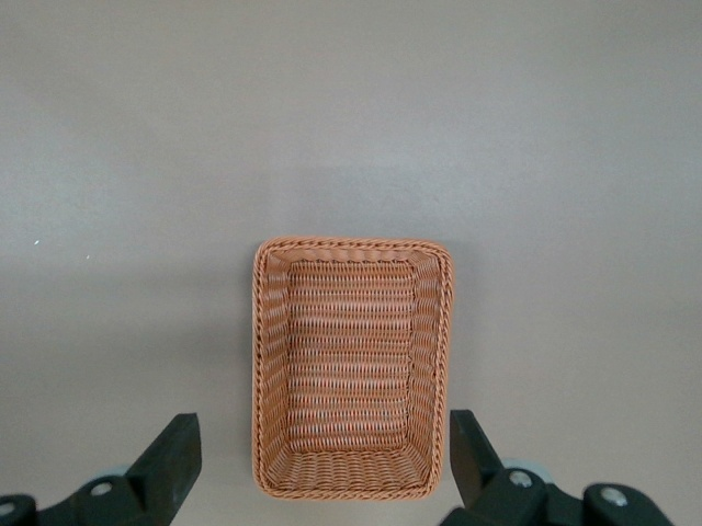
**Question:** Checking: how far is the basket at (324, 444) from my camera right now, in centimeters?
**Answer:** Roughly 60.0cm.

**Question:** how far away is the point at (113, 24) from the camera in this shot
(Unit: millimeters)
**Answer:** Roughly 540mm.

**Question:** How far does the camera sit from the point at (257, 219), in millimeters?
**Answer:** Roughly 568mm.

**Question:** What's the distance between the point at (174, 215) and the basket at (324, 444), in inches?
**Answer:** Roughly 14.9in.

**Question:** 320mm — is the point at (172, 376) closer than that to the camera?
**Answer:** No.

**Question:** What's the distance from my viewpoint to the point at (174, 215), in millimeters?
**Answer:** Roughly 566mm.

